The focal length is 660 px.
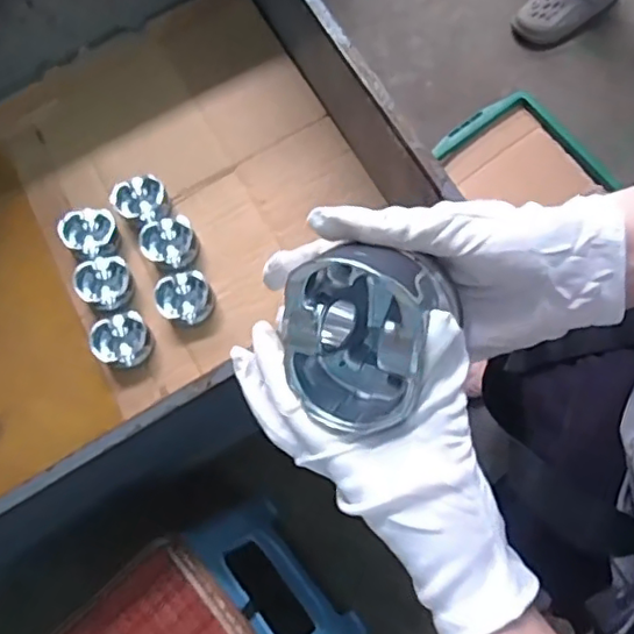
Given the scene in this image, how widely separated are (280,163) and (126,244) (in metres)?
0.299

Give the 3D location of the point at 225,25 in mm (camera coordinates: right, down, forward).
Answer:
(-169, -542, 1208)

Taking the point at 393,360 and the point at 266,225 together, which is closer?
the point at 393,360

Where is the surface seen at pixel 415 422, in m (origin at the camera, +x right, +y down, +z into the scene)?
(0.047, 0.049, 0.311)

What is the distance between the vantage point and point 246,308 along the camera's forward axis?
1.115m

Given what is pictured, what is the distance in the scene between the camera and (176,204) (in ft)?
3.702

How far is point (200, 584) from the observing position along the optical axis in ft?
3.142

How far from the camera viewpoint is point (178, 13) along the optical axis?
1.178 metres

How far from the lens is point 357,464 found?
322mm

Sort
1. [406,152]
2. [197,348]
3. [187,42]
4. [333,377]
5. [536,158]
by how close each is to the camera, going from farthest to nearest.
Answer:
[536,158]
[187,42]
[197,348]
[406,152]
[333,377]

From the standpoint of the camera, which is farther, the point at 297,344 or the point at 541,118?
the point at 541,118

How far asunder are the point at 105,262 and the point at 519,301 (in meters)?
0.900

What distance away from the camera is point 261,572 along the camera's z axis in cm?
113.1

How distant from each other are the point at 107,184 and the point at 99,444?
1.889ft

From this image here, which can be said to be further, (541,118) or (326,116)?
(541,118)

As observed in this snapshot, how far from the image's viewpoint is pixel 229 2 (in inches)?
46.57

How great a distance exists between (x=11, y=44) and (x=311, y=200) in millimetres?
547

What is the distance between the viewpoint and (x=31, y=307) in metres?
1.097

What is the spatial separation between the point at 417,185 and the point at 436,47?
96.7cm

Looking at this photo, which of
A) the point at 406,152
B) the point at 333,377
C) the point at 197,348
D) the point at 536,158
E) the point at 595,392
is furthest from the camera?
the point at 536,158

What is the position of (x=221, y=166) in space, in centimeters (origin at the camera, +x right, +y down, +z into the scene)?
(-16.8, -26.8, 117.7)

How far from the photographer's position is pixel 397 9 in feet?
5.501

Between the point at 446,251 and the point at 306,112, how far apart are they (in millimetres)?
937
